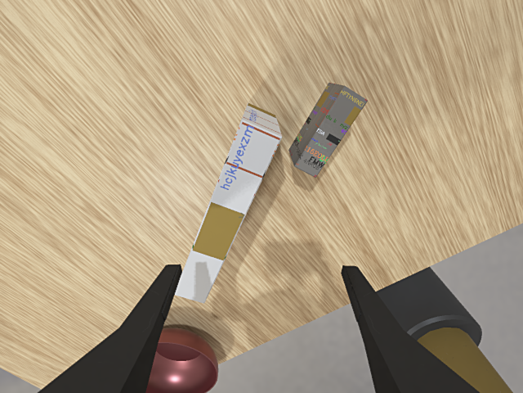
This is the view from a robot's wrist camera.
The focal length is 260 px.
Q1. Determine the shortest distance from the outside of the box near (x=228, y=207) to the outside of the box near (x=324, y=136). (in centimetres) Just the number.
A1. 2

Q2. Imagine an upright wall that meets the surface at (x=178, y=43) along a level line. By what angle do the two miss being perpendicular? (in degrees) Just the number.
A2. 0

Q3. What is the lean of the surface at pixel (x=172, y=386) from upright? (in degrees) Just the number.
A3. 23

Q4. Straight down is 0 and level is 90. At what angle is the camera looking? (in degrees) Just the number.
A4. 26

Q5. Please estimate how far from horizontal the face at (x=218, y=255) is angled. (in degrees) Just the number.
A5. 0

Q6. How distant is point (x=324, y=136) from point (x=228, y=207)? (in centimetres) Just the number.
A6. 7

